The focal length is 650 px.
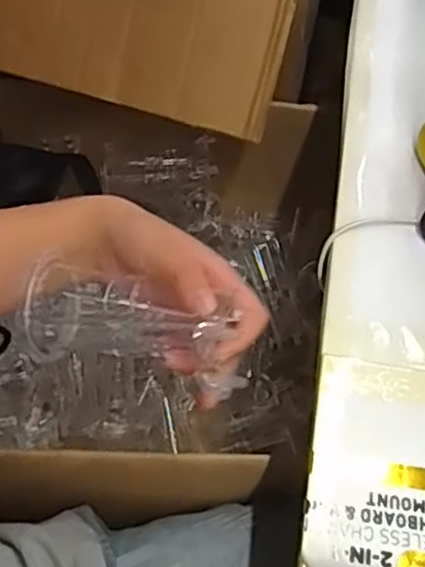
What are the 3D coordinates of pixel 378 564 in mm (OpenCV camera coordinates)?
(91, 152, 357)

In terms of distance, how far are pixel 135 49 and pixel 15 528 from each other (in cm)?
42.3

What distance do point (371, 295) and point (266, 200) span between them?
435mm

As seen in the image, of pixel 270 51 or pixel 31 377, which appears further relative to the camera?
pixel 31 377

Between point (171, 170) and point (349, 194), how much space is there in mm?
336

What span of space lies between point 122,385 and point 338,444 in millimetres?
462

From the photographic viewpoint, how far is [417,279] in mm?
447

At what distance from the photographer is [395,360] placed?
1.371ft

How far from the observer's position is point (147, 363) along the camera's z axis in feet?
2.698

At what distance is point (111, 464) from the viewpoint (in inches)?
20.64

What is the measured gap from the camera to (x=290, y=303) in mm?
796

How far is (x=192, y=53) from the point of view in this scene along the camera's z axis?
1.969ft

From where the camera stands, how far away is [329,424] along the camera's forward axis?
39.7 cm

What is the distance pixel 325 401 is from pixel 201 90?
340 mm

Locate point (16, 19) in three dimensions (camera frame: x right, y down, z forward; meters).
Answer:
(-0.192, -0.261, 0.649)

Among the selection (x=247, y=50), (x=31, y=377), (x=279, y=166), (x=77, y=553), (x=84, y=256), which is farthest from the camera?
(x=279, y=166)

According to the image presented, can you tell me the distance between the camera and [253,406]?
2.553 ft

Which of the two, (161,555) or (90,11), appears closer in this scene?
(161,555)

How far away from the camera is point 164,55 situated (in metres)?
0.610

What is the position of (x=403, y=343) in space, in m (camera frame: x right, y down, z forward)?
(0.127, 0.039, 0.423)

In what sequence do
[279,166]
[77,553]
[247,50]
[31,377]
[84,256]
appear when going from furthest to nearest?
[279,166]
[31,377]
[247,50]
[77,553]
[84,256]

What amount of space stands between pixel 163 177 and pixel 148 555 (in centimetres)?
41.4

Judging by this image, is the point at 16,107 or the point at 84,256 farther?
the point at 16,107
